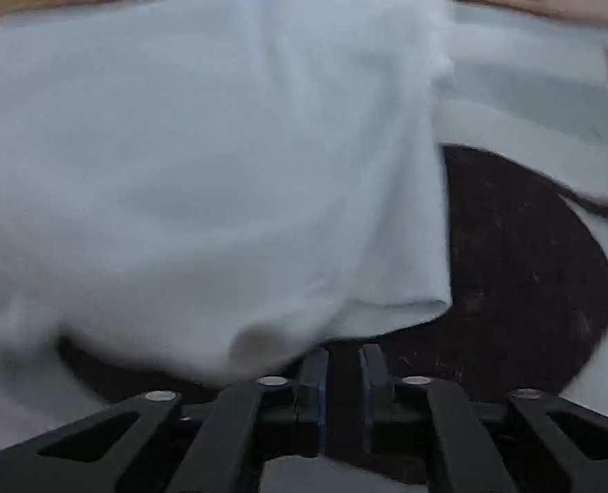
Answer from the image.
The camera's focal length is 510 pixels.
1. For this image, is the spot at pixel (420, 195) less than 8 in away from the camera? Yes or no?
no
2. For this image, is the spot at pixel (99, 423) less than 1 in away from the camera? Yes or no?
no
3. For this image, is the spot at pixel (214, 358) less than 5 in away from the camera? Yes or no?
no
